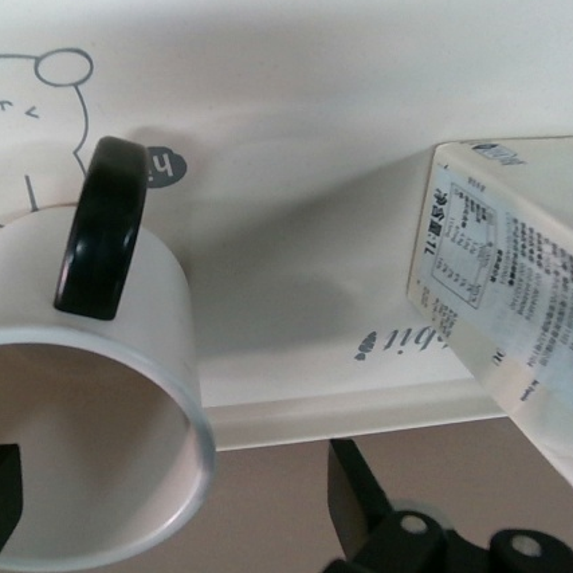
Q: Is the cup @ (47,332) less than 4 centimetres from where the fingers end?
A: No.
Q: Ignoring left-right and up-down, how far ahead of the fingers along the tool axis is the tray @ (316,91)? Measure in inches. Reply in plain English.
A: In the pointing direction, the distance still to close between the jaws and the tray @ (316,91) is 1.1 inches.
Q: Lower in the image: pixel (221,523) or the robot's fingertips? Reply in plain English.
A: Pixel (221,523) is lower in the image.
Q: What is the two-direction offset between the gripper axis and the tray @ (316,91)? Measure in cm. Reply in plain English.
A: Aligning the claw with the tray @ (316,91) in the gripper's frame takes 4.7 centimetres to the right and 11.8 centimetres up.
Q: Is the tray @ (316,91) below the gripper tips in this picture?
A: No.
